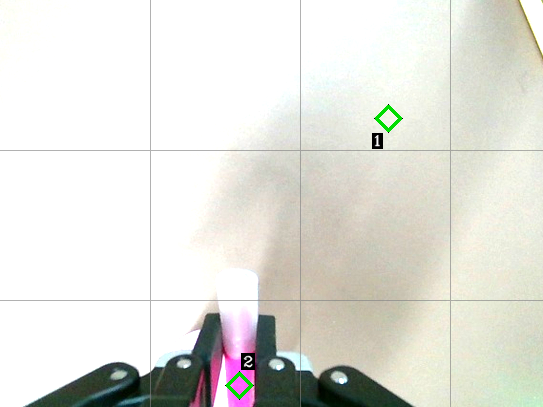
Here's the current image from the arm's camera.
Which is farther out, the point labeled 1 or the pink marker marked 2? point labeled 1
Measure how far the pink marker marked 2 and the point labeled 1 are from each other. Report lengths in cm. 29.3
